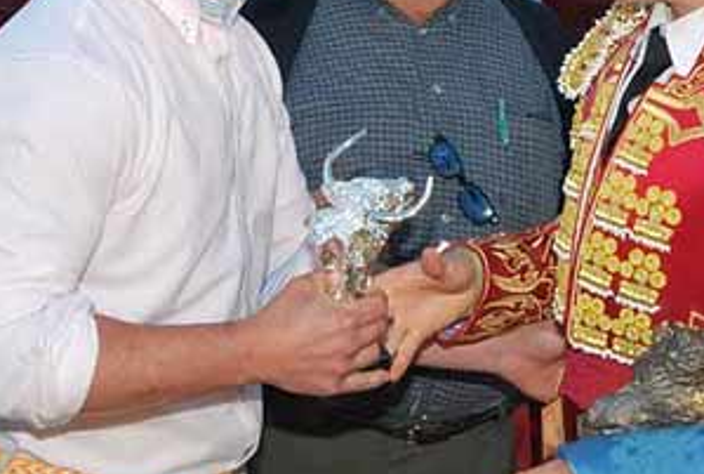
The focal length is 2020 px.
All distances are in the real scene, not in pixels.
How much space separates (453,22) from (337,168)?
335mm

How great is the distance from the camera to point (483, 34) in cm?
321

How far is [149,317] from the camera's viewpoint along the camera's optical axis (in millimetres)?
2142

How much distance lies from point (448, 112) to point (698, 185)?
3.32 ft

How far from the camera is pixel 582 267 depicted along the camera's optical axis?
7.52 feet

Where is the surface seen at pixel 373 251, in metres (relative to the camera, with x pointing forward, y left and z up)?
(2.10, -0.02, -0.01)

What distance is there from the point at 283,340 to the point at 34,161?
30cm

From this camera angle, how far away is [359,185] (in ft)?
7.06

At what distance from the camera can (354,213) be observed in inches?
82.8

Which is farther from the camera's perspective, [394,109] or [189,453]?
[394,109]

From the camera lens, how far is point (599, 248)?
2.25m

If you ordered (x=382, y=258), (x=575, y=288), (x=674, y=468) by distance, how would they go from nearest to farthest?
1. (x=674, y=468)
2. (x=575, y=288)
3. (x=382, y=258)

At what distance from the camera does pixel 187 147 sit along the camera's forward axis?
7.02ft

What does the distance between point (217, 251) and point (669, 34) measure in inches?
22.1

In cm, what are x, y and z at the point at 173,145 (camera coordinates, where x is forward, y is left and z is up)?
(212, 19, 10)

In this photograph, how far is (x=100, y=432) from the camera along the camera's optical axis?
2.18 m

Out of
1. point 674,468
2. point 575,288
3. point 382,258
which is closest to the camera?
point 674,468

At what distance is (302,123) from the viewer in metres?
3.12

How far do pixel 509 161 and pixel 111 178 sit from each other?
1176 millimetres

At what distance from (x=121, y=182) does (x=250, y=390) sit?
1.20 ft

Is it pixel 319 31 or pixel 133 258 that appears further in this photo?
pixel 319 31

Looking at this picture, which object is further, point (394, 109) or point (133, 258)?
point (394, 109)

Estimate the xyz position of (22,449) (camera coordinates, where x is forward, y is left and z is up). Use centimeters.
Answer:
(219, 35, -22)
